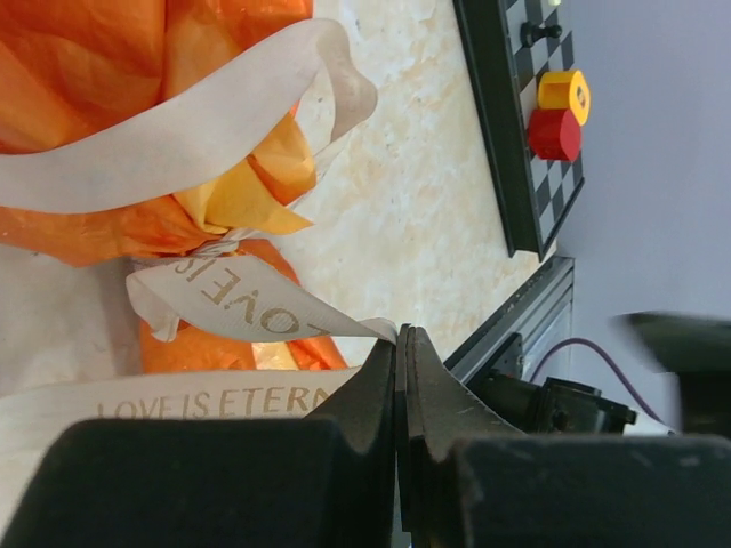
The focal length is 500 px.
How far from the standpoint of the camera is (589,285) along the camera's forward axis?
29.62 inches

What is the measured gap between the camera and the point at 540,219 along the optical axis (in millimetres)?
520

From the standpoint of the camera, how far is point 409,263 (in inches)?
16.04

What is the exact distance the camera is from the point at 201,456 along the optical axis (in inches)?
1.33

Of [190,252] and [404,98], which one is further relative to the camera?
[404,98]

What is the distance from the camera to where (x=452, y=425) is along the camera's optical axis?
0.076 metres

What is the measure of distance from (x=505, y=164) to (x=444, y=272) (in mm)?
127

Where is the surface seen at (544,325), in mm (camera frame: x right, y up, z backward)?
(258, -75, -694)

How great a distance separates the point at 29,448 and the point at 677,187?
0.709 metres

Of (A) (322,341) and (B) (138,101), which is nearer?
(B) (138,101)

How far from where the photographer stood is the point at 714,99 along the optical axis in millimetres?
555

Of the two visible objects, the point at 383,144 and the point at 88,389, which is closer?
the point at 88,389

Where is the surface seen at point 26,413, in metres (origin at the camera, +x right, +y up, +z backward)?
(-0.135, -0.056, -0.206)

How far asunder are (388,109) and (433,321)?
197 millimetres

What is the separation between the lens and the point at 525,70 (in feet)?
1.415

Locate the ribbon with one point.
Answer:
[243,308]

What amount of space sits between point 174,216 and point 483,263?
39.2cm

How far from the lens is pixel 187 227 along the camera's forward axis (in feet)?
0.592
